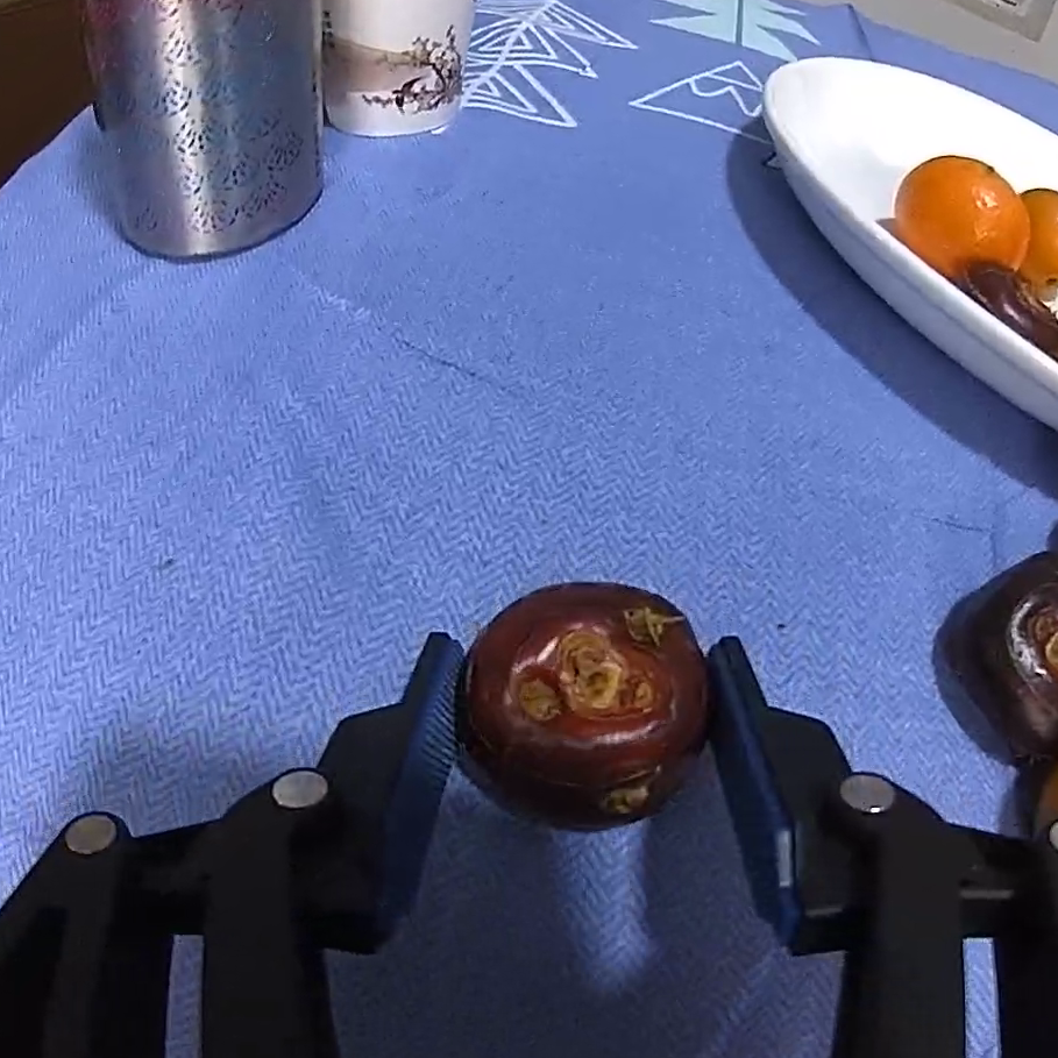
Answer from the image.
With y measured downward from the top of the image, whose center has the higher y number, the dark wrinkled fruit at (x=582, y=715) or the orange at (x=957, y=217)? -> The dark wrinkled fruit.
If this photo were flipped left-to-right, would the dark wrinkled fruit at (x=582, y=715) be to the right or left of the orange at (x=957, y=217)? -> Right.
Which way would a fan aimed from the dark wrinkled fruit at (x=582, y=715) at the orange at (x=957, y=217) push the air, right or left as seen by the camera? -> Right.
